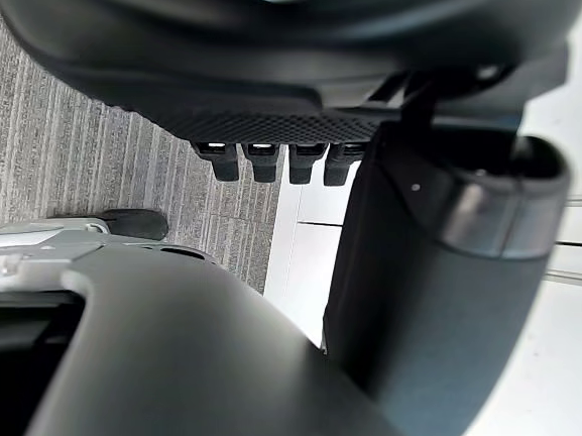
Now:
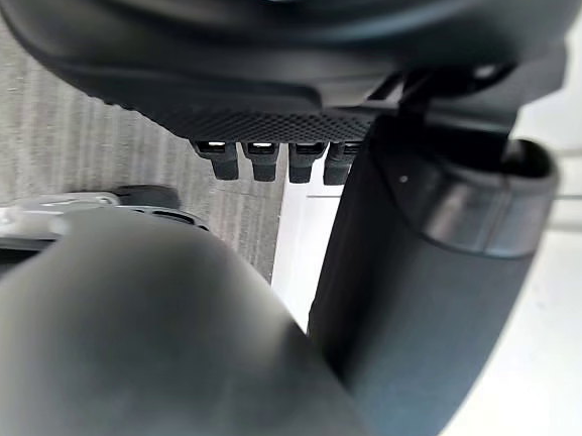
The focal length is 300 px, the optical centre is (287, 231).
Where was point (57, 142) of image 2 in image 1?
[42, 165]
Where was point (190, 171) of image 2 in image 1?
[179, 194]
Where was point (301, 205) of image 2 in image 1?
[293, 230]
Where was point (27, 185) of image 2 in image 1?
[9, 208]
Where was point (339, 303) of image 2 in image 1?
on the gripper
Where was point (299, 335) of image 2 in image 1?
on the gripper
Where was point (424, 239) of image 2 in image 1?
on the gripper
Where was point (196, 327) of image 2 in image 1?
out of view
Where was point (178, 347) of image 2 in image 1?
out of view
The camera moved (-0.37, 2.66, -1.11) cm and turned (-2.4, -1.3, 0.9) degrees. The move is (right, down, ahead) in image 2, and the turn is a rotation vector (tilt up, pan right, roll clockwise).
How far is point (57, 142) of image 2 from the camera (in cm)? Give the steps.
Same point in image 1: (42, 165)
Lens distortion: small
Without the rotation = (42, 165) rotated by (2.4, 1.3, -0.9) degrees = (50, 157)
Parallax in y = 157 − 142 = 15 px
Pixels from centre = 157 − 231 = -74 px
Depth = (focal length × move down − pixels from centre × move ahead) / parallax = (300 × 2.66 − (-74) × (-1.11)) / 15 = (798 − 82.14) / 15 = 715.86 / 15 = 47.7 cm
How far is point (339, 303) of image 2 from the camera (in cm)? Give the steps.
Same point in image 1: it moves with the camera, so can't triangulate
Depth by eye ≈ 5.3 cm
